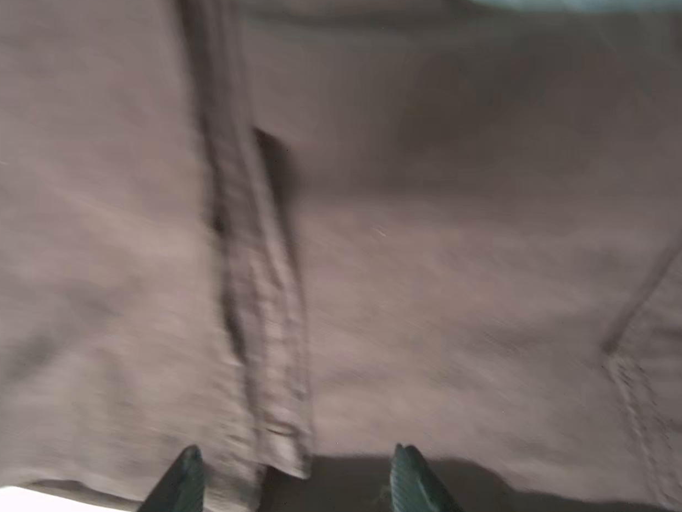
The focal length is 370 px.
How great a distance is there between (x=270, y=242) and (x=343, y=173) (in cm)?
4.2

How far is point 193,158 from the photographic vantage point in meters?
0.153

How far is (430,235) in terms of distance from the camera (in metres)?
0.160

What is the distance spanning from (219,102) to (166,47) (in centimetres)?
3.1

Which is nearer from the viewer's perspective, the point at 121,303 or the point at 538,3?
the point at 538,3

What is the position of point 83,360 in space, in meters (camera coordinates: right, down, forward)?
(-0.129, 0.049, 0.171)

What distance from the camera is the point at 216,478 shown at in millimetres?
184

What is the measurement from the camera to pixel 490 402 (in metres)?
0.172

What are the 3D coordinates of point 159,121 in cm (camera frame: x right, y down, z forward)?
(-7.8, -5.4, 15.1)

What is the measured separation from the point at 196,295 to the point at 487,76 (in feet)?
0.480

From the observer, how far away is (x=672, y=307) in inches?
6.36

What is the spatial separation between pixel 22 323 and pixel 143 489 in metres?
0.105

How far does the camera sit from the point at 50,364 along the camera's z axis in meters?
0.173

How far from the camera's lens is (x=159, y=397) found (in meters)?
0.176

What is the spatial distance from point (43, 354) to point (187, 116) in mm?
136

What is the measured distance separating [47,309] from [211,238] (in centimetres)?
9.3

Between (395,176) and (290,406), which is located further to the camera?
(290,406)

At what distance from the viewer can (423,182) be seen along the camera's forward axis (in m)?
0.156

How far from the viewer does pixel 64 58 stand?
0.146m

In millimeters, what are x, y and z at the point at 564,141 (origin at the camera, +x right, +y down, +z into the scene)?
(83, -41, 153)
